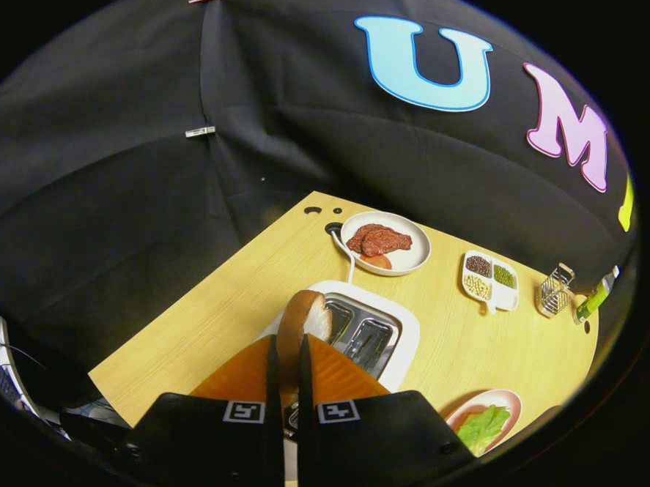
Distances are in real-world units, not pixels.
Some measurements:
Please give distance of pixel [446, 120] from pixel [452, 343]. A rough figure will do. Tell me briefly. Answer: I'd say 54 cm.
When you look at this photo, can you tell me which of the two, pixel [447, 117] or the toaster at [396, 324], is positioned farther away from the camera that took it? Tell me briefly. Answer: The more distant is pixel [447, 117].
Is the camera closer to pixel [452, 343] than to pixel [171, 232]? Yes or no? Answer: Yes
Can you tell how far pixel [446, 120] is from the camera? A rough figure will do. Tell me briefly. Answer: 45 cm, roughly.
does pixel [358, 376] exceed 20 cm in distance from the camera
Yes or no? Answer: No
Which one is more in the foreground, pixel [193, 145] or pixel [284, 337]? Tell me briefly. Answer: Pixel [284, 337] is closer to the camera.
